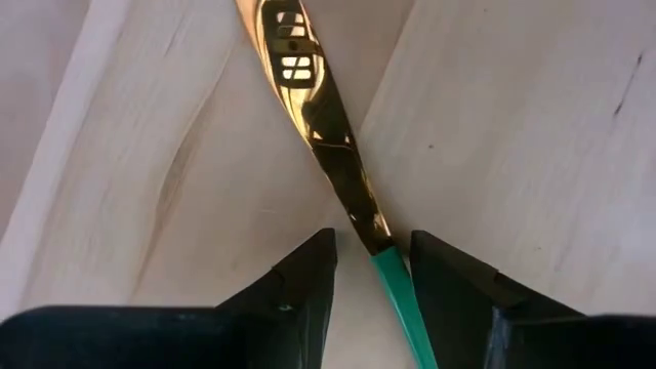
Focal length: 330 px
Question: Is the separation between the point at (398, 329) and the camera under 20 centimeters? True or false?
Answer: true

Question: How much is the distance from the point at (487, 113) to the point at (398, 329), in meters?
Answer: roughly 0.074 meters

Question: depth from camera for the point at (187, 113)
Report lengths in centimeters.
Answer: 10.2 centimeters from the camera.

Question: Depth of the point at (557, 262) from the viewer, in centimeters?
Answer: Roughly 10.7 centimeters from the viewpoint.

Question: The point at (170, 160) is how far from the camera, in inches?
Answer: It's roughly 4.0 inches from the lens.

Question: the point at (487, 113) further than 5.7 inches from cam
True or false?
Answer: false

